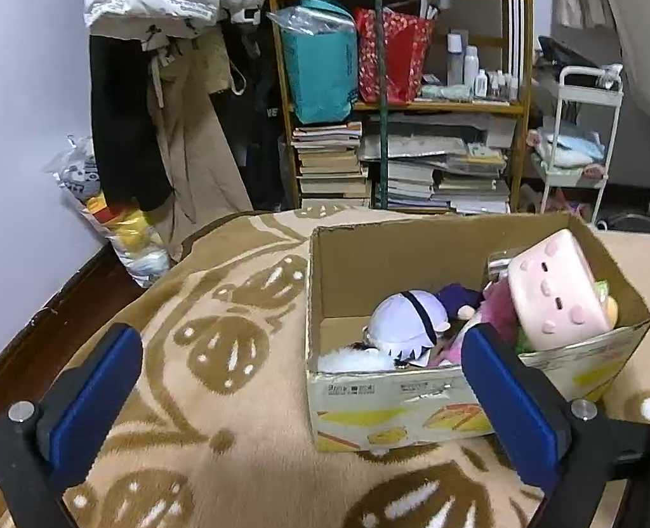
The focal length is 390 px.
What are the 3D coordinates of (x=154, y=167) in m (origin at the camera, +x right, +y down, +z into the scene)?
(-0.448, -0.247, 0.939)

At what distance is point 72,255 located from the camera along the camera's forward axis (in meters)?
1.030

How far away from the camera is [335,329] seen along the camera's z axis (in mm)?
369

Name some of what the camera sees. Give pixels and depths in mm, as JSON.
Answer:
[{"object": "bookshelf", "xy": [404, 106], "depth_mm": 974}, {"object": "cardboard box", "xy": [435, 388], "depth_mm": 214}, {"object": "rug", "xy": [245, 499], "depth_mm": 250}]

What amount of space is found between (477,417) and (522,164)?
983 mm

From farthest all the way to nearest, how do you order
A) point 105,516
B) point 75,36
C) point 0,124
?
point 75,36
point 0,124
point 105,516

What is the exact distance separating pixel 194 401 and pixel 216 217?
883mm

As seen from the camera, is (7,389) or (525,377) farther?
(7,389)

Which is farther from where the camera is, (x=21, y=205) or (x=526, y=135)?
(x=526, y=135)

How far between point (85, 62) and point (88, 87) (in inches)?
3.18

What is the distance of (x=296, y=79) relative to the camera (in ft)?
3.073

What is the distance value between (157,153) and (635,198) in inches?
69.39

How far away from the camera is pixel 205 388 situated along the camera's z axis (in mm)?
342

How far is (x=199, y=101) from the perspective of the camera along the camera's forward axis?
3.079ft

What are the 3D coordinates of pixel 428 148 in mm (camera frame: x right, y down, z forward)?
(303, -327, 1070)

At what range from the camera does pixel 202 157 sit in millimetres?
1024

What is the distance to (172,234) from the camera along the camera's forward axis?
1.092m

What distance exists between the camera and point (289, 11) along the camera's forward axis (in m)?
0.832
